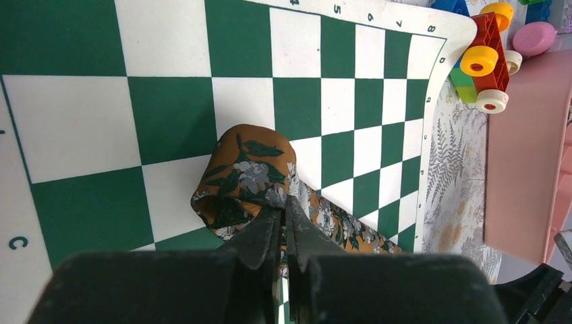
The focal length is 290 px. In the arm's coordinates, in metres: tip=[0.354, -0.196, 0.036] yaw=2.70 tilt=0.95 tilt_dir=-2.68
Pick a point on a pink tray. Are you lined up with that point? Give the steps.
Pink tray: pixel (529, 178)
Going straight down, the gripper lands at: (255, 191)
Error right in the image: about 0.421 m
Error up in the image: about -0.046 m, after correcting for the viewing angle (in raw pixels, the point is above the landing spot)
Image right, in the arm's axes = (cos(yaw), sin(yaw)) = (cos(2.70), sin(2.70)) = (-0.904, 0.427)
Image up, in the arm's axes = (-sin(yaw), cos(yaw)) = (-0.427, -0.904)
Move = error right * image right + error up * image up = 0.421 * (-0.904, 0.427) + (-0.046) * (-0.427, -0.904) = (-0.361, 0.221) m
Target = tip + move = (0.354, -0.196) + (-0.361, 0.221) = (-0.007, 0.025) m
Distance to move = sqrt((-0.361)^2 + 0.221^2) = 0.423 m
Lined up (within 0.02 m)? 0.423 >= 0.02, so no
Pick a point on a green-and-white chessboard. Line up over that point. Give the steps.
Green-and-white chessboard: pixel (133, 75)
Going straight down, the gripper lands at: (255, 191)
Error right in the image: about -0.060 m
Error up in the image: about 0.060 m
Image right, in the arm's axes = (cos(yaw), sin(yaw)) = (cos(2.70), sin(2.70)) = (-0.904, 0.427)
Image up, in the arm's axes = (-sin(yaw), cos(yaw)) = (-0.427, -0.904)
Move = error right * image right + error up * image up = -0.060 * (-0.904, 0.427) + 0.060 * (-0.427, -0.904) = (0.029, -0.080) m
Target = tip + move = (0.354, -0.196) + (0.029, -0.080) = (0.383, -0.276) m
Distance to move = sqrt(0.029^2 + (-0.080)^2) = 0.085 m
Lined up to begin with (within 0.02 m)? 0.085 >= 0.02, so no
